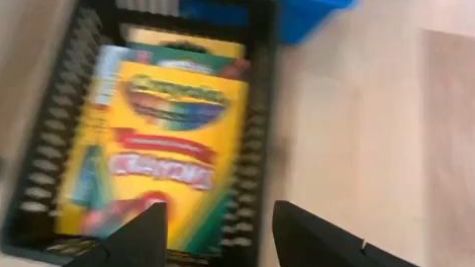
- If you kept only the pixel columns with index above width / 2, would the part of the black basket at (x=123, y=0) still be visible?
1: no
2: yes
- 1: no
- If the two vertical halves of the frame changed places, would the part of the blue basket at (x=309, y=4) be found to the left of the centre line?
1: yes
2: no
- 1: yes
